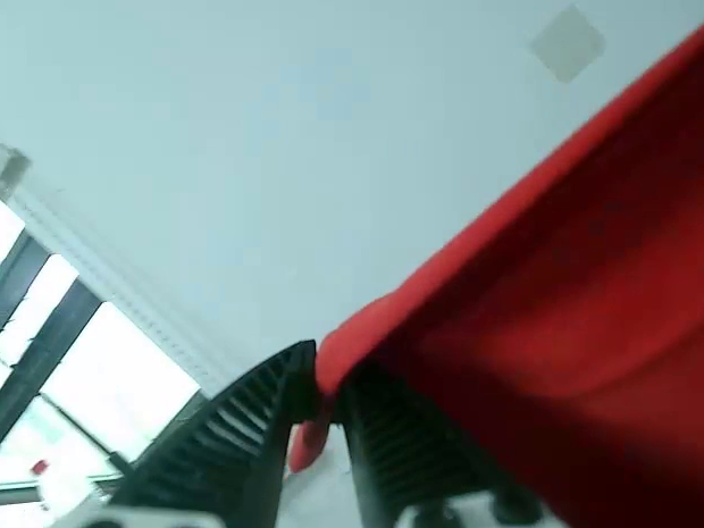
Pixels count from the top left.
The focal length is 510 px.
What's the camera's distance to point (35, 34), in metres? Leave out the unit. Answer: 0.626
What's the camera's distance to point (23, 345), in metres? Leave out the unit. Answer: 2.261
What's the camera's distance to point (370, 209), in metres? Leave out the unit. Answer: 0.624
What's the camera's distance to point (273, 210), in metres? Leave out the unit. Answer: 0.631
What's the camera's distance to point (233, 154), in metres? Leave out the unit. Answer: 0.629
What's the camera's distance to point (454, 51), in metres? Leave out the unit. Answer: 0.607
